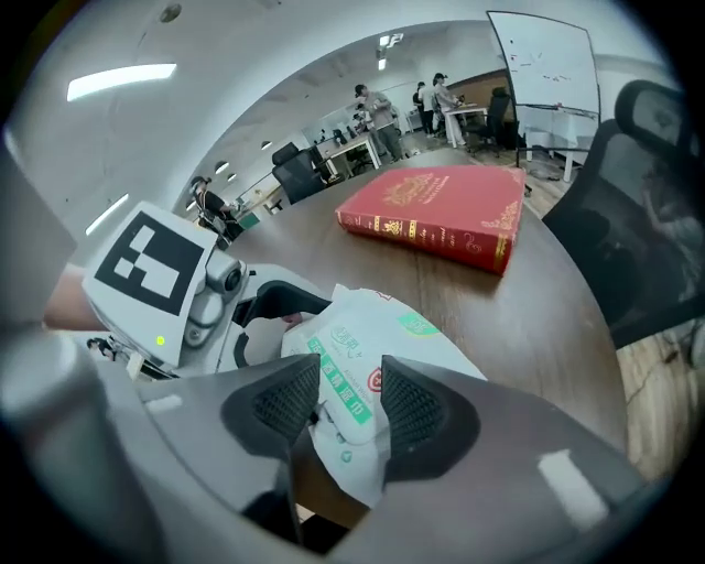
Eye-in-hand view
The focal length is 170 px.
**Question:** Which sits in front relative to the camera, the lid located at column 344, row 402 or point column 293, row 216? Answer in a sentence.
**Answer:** From the camera's viewpoint, the closer of the lid located at column 344, row 402 and point column 293, row 216 is the lid located at column 344, row 402.

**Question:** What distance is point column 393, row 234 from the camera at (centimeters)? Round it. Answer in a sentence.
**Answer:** The z-distance from the camera to point column 393, row 234 is 22 centimeters.

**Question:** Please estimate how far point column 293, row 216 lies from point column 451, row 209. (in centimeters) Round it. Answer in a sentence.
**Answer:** The 3D distance between point column 293, row 216 and point column 451, row 209 comes to 57 centimeters.

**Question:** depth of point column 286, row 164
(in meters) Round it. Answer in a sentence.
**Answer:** Along the camera's viewing axis, point column 286, row 164 is 1.72 meters out.

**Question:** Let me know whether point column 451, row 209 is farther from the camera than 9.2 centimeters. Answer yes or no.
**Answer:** Yes.

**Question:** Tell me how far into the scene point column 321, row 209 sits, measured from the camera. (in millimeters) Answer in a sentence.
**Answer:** Point column 321, row 209 appears at a camera distance of 509 millimeters.

